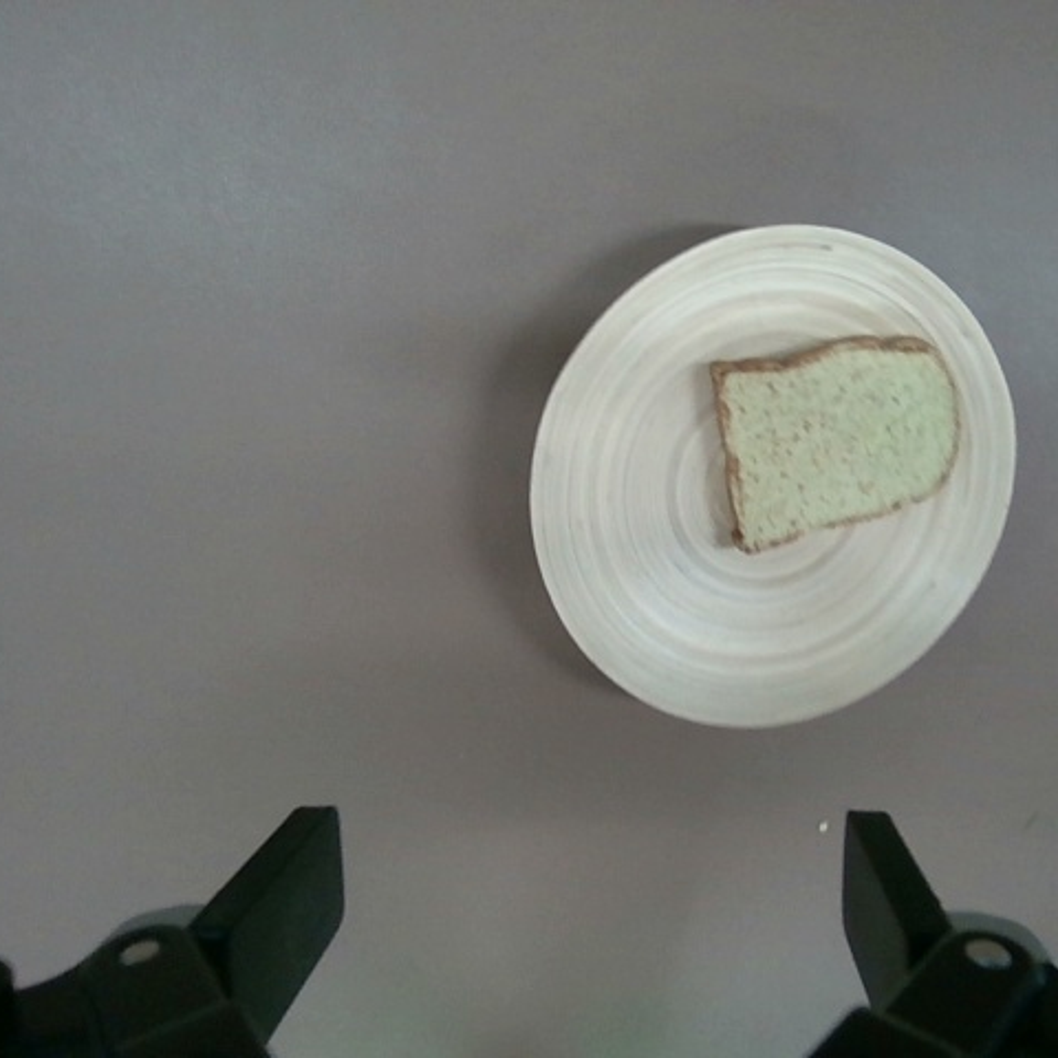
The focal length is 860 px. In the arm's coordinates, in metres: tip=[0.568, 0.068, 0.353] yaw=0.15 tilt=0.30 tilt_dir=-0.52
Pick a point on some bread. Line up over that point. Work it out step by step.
Bread: pixel (843, 428)
Spot straight below the gripper: (484, 485)
Offset right in the picture ≈ 0.210 m
Offset up in the picture ≈ 0.029 m
Picture right, in the arm's axes = (cos(yaw), sin(yaw)) = (cos(0.15), sin(0.15)) = (0.989, 0.149)
Picture up, in the arm's axes = (-sin(yaw), cos(yaw)) = (-0.149, 0.989)
Move = offset right · picture right + offset up · picture up = 0.210 · (0.989, 0.149) + 0.029 · (-0.149, 0.989) = (0.203, 0.060) m
Goal = tip + move = (0.568, 0.068) + (0.203, 0.060) = (0.771, 0.128) m
Length of the move = √(0.203² + 0.060²) = 0.212 m
Lined up before the move (within 0.02 m)? 0.212 ≥ 0.02, so no
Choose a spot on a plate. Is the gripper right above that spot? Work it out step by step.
Plate: pixel (724, 638)
Spot straight below the gripper: (484, 485)
Offset right in the picture ≈ 0.143 m
Offset up in the picture ≈ -0.105 m
Picture right, in the arm's axes = (cos(yaw), sin(yaw)) = (cos(0.15), sin(0.15)) = (0.989, 0.149)
Picture up, in the arm's axes = (-sin(yaw), cos(yaw)) = (-0.149, 0.989)
Move = offset right · picture right + offset up · picture up = 0.143 · (0.989, 0.149) + (-0.105) · (-0.149, 0.989) = (0.157, -0.083) m
Goal = tip + move = (0.568, 0.068) + (0.157, -0.083) = (0.725, -0.015) m
Length of the move = √(0.157² + (-0.083)²) = 0.178 m
Lined up (within 0.02 m)? 0.178 ≥ 0.02, so no
